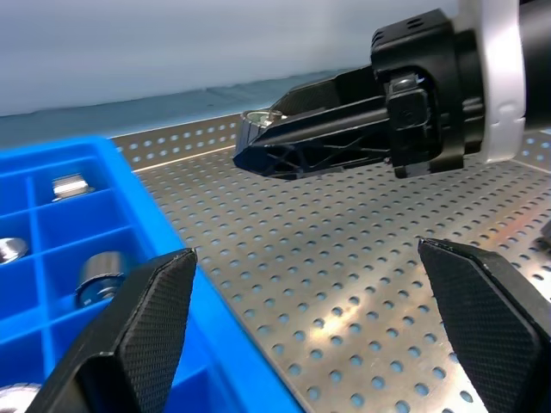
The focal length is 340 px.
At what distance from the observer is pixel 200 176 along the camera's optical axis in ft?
1.17

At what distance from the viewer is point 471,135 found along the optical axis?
0.385ft

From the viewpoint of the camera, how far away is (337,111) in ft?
0.42

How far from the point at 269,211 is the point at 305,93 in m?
0.15

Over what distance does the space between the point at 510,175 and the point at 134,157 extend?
1.359 ft

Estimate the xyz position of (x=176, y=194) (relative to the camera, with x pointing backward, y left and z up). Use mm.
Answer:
(-324, 97, 15)

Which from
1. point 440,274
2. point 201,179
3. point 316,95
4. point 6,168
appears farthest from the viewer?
point 201,179

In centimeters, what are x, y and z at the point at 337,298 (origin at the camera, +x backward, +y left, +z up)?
(-22.1, -3.9, -5.7)

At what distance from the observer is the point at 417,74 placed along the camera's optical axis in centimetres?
11.4

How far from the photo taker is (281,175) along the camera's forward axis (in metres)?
0.15

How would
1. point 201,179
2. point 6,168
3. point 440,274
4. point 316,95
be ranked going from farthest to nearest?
point 201,179, point 6,168, point 316,95, point 440,274

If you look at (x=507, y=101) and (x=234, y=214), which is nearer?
(x=507, y=101)

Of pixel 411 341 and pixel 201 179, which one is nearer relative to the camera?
pixel 411 341

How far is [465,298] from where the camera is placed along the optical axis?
0.08 meters

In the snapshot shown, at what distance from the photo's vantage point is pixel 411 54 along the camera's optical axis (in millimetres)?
113

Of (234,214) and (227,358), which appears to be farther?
(234,214)

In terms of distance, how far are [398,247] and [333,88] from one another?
0.15 meters

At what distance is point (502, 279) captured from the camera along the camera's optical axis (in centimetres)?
7.1

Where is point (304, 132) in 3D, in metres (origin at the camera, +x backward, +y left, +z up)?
(-0.132, -0.010, 0.031)

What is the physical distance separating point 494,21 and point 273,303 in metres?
0.18

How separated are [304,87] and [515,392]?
0.14 metres

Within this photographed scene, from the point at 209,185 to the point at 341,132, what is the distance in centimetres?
23.3

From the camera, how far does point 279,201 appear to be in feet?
1.03
